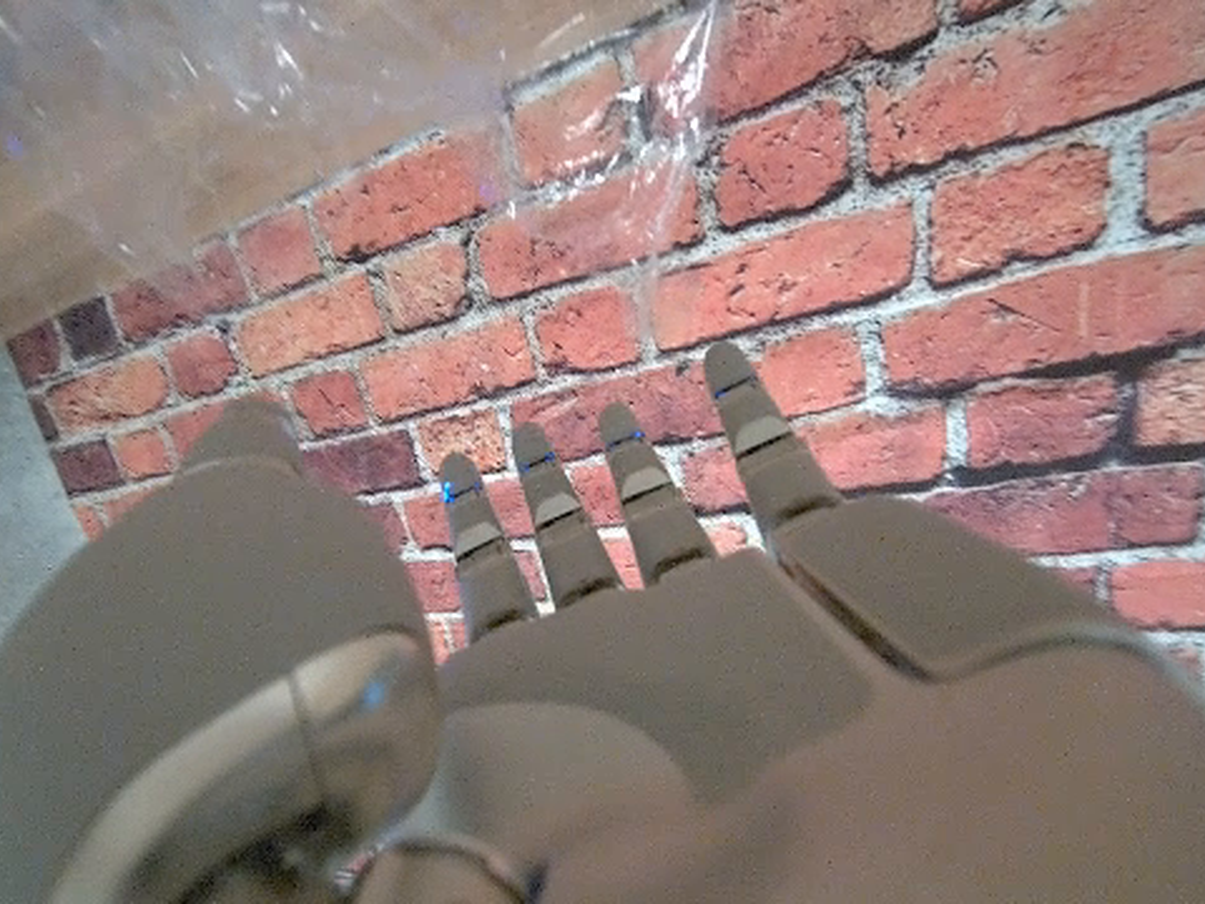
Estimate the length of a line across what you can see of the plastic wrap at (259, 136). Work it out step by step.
Real span: about 40.5 cm
Endpoints: (1, 136), (699, 136)
Span in pixels = 699 - 1 = 698 px
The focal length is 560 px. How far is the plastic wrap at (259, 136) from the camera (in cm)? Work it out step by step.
Distance from the camera = focal length * real span / span in pixels = 560 * 40.5 / 698 = 32.5 cm
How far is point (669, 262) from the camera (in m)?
0.42
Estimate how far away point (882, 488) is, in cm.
43.4
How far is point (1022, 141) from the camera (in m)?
0.34
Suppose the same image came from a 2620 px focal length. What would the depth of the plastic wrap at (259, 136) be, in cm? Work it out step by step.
Distance from the camera = focal length * real span / span in pixels = 2620 * 40.5 / 698 = 152.0 cm
